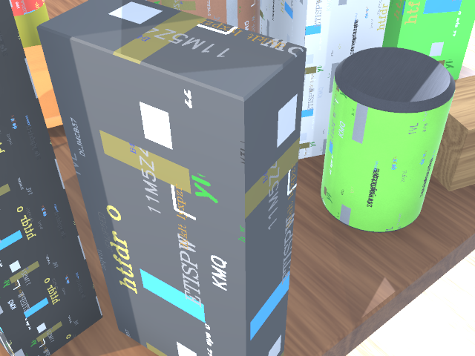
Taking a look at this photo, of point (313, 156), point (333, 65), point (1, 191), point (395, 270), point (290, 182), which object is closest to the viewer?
point (290, 182)

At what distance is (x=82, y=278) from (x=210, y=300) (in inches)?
3.86

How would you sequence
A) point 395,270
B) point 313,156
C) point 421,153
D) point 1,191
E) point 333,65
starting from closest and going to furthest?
point 1,191, point 421,153, point 395,270, point 333,65, point 313,156

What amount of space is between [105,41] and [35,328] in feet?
0.60

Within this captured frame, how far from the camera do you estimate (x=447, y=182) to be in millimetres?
426

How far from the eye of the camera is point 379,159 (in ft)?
1.14

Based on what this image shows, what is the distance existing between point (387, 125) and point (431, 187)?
0.12 metres

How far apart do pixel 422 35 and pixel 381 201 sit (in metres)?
0.13

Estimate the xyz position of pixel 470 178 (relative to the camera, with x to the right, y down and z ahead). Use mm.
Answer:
(177, 0, 425)

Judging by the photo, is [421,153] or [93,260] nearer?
[421,153]

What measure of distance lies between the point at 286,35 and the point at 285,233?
22.0cm

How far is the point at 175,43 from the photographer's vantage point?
194 millimetres

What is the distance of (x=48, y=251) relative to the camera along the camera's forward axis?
11.24 inches

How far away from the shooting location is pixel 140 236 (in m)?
0.25

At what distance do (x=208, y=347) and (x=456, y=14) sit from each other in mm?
293

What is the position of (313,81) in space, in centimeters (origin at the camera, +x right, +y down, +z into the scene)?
(5.6, -7.1, 41.0)

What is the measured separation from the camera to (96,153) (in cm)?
23.4

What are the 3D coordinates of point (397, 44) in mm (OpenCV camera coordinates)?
(118, -99, 411)

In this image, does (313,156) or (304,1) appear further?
(313,156)

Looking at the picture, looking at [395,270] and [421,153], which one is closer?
[421,153]

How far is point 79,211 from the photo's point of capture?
0.42 meters

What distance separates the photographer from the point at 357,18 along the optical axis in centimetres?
38.6

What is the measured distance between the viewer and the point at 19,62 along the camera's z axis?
0.23 metres
